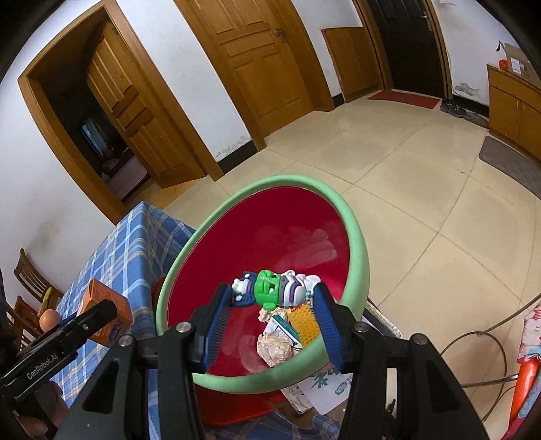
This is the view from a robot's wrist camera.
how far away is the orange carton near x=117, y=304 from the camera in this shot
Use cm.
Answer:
The orange carton near x=117, y=304 sits about 14.4 cm away.
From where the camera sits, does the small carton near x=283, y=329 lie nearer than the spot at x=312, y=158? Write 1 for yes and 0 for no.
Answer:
1
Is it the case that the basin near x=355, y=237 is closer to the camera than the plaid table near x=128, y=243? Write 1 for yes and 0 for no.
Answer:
1
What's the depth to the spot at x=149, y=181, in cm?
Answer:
272.6 cm, roughly.
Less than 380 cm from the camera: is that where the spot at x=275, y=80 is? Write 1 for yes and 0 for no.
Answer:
1
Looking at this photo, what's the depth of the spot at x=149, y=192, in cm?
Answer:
Estimated at 234.3 cm.
